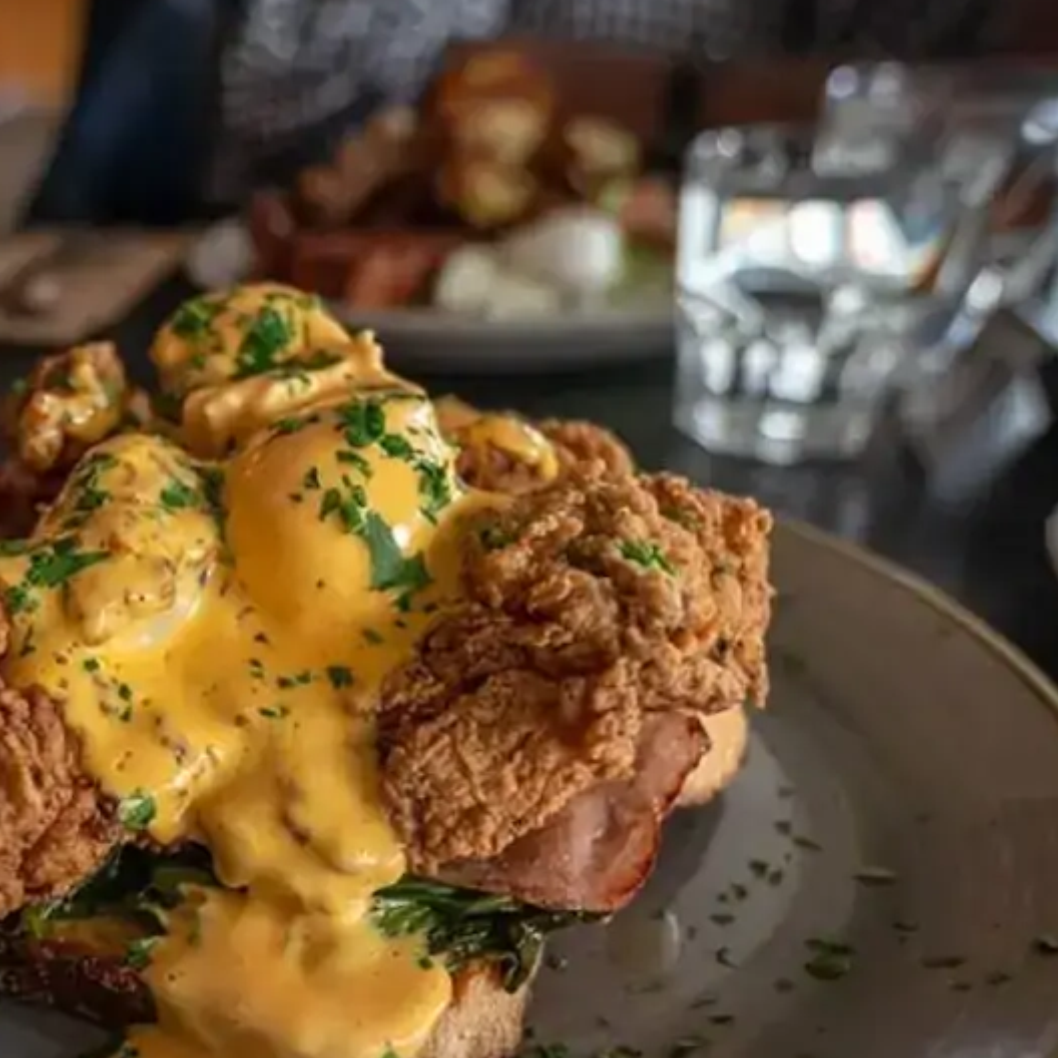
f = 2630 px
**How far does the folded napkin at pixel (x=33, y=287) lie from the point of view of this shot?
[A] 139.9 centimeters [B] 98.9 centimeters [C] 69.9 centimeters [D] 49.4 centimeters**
B

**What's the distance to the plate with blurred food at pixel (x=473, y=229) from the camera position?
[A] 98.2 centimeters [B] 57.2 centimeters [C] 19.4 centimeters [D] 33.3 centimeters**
A

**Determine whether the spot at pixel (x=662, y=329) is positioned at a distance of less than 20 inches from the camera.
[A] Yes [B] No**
B

